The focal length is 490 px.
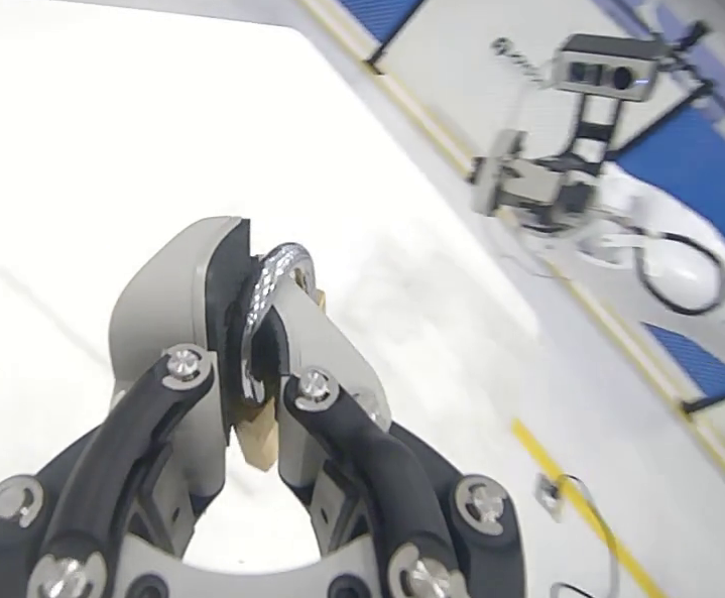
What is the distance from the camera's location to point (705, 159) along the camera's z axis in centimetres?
297.3

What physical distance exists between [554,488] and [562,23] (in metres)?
2.542

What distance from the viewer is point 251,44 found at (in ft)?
1.981

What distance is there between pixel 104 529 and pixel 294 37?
2.598 ft

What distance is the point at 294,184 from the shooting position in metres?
0.496

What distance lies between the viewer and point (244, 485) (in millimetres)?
288

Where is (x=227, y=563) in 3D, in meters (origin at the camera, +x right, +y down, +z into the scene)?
(-0.072, 0.144, 0.259)

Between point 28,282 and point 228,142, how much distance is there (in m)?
0.261

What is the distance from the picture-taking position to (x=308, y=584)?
0.065 meters

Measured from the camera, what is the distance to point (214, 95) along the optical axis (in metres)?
0.479

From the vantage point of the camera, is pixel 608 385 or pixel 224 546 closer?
pixel 224 546

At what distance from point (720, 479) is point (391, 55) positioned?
3.491 m

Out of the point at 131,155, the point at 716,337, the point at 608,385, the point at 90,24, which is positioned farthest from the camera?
the point at 608,385

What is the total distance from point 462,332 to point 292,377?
513mm

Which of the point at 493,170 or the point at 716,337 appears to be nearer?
the point at 493,170

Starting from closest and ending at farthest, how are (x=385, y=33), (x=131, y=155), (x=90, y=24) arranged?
(x=131, y=155) → (x=90, y=24) → (x=385, y=33)

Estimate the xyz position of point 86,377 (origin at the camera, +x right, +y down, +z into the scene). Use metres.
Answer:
(-0.152, 0.045, 0.246)

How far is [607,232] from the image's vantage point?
17.61 inches

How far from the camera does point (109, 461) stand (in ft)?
0.234

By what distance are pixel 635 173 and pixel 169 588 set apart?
3.579m

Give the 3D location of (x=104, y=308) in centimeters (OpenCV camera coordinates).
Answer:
(-15.6, 0.7, 27.2)

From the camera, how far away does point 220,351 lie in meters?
0.107

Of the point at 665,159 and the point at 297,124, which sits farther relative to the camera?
the point at 665,159
